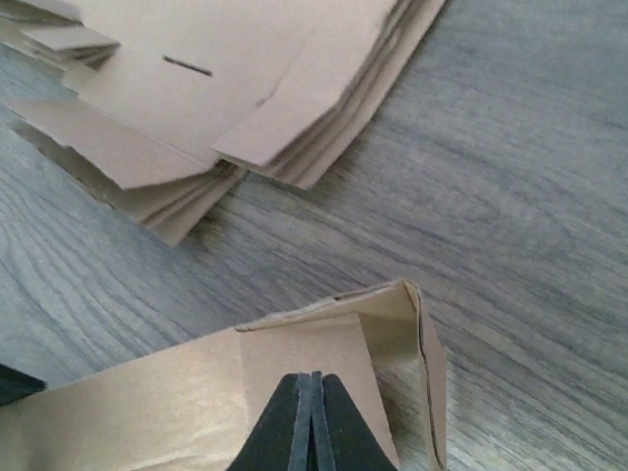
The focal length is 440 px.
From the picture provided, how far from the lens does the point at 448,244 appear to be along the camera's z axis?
22.1 centimetres

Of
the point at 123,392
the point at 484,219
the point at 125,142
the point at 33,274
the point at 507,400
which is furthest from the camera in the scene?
the point at 33,274

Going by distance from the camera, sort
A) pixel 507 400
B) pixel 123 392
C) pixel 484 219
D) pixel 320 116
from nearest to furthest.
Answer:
1. pixel 123 392
2. pixel 507 400
3. pixel 484 219
4. pixel 320 116

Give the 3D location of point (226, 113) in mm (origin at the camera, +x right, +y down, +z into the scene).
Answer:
(-59, -82, 293)

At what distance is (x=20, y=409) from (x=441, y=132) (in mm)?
234

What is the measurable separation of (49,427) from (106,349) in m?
0.132

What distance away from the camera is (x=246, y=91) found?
0.295 metres

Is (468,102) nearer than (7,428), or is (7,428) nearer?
(7,428)

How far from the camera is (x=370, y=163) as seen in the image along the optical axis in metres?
0.253

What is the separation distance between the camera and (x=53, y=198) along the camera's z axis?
0.339 m

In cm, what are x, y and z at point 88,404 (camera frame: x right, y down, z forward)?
(-7.5, 5.7, 14.1)

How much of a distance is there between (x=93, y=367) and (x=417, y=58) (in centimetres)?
27.9

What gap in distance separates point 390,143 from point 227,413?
0.181 meters

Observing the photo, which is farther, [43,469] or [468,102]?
[468,102]

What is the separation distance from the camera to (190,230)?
280mm

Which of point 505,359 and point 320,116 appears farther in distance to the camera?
point 320,116

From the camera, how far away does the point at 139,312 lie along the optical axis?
27.0 centimetres

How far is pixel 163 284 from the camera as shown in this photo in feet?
0.890

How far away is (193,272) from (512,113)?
0.204 meters

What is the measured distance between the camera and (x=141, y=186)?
23.8 cm

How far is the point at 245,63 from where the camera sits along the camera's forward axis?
0.306 metres

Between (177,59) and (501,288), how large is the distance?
285mm

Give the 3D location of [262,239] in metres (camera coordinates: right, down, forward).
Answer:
(-0.031, 0.002, 0.259)
